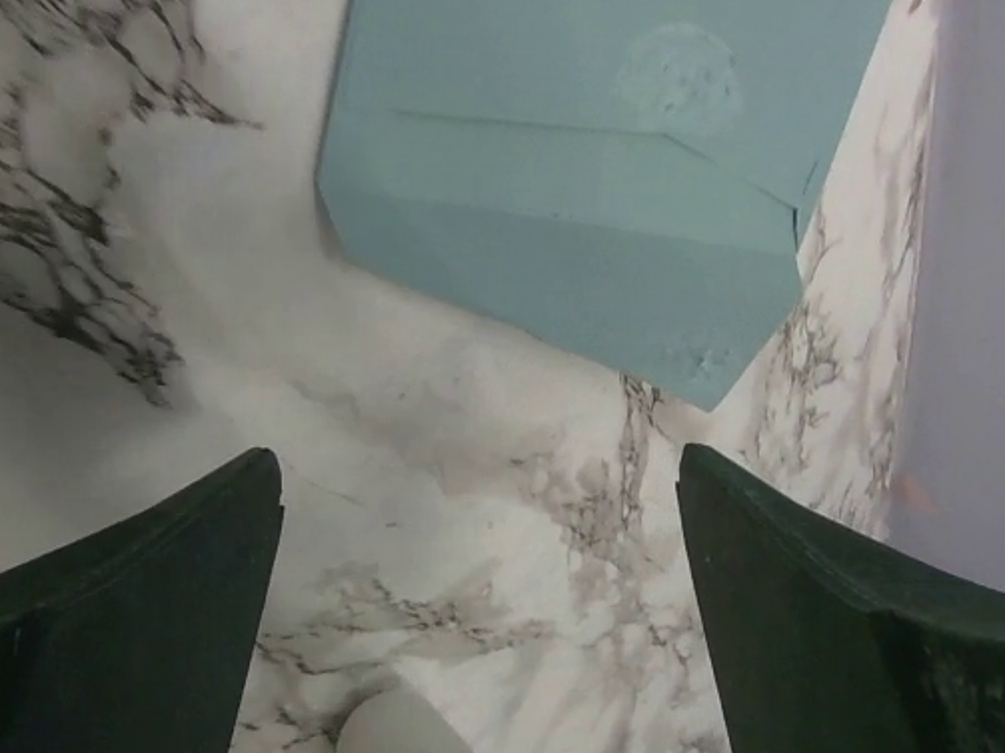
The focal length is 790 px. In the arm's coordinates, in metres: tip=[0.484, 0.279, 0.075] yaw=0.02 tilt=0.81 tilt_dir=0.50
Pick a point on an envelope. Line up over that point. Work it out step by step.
Envelope: at (600, 72)
Spot straight below the gripper: (335, 365)
Offset right in the image: about 0.082 m
Offset up in the image: about 0.054 m
Image right, in the arm's axes = (cos(yaw), sin(yaw)) = (cos(0.02), sin(0.02)) = (1.000, 0.020)
Image up, in the arm's axes = (-sin(yaw), cos(yaw)) = (-0.020, 1.000)
Move = offset right * image right + offset up * image up = 0.082 * (1.000, 0.020) + 0.054 * (-0.020, 1.000) = (0.081, 0.056) m
Target = tip + move = (0.484, 0.279) + (0.081, 0.056) = (0.565, 0.335) m
Length of the move = sqrt(0.081^2 + 0.056^2) = 0.098 m
Lined up before the move (within 0.02 m)? 0.098 >= 0.02, so no
